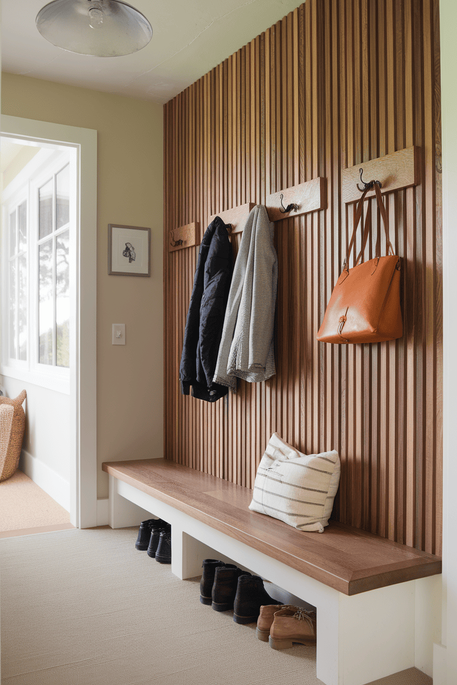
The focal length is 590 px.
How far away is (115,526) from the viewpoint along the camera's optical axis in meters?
3.40

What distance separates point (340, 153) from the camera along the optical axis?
2.28 m

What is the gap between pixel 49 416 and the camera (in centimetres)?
419

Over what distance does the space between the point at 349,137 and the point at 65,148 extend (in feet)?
6.26

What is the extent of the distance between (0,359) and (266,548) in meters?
4.53

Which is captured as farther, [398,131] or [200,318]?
[200,318]

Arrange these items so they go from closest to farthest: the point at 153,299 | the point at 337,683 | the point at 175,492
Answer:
the point at 337,683 → the point at 175,492 → the point at 153,299

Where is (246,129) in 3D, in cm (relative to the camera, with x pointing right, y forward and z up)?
(9, 288, 105)

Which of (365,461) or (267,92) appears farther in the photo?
(267,92)

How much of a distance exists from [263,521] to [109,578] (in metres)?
0.88

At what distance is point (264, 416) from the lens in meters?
2.72

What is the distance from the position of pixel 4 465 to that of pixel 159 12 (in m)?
3.45

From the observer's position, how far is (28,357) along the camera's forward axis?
485 cm

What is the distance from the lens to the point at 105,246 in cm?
348

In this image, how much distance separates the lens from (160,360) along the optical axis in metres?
3.67

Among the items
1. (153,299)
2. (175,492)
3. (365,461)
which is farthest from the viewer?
(153,299)

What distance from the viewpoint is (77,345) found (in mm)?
3404

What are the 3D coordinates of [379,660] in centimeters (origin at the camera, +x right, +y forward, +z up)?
(46, 183, -98)

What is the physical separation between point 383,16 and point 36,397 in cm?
354

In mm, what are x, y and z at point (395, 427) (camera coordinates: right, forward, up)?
(569, 2004, -289)

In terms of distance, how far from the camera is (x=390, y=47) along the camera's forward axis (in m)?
2.02

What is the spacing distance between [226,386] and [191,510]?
0.61 metres

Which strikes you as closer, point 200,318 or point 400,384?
point 400,384
